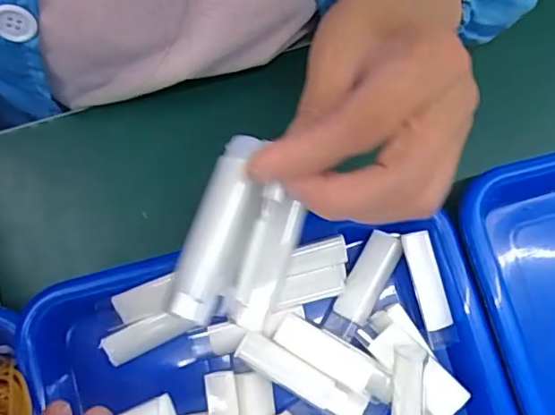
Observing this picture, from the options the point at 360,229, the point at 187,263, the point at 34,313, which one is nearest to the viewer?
the point at 187,263

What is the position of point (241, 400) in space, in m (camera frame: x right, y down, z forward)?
(-0.020, 0.105, 0.306)

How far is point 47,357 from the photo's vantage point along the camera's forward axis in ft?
0.998

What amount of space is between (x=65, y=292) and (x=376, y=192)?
0.193m

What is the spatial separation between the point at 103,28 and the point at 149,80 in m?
0.055

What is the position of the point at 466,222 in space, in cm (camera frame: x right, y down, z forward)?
(10.8, 0.8, 31.9)

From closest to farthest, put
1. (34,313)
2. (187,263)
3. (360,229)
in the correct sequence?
(187,263) < (34,313) < (360,229)

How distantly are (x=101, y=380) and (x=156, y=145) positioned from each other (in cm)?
14.7

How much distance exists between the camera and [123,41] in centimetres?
30.0

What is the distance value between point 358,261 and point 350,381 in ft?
0.229

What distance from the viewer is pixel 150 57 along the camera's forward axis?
12.47 inches

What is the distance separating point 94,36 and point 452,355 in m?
0.262

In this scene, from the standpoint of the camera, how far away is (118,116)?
364mm

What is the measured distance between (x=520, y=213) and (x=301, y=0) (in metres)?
0.181

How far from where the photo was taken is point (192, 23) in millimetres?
300

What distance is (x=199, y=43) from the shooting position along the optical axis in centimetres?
31.3

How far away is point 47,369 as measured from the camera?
0.303 meters

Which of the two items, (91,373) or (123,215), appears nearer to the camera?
(91,373)

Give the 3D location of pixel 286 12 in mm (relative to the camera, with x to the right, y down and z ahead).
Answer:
(5, -108, 311)

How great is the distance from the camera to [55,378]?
30.3 centimetres

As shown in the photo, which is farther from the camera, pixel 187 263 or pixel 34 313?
pixel 34 313

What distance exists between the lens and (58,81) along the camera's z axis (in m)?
0.319

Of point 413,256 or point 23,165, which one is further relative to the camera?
point 23,165
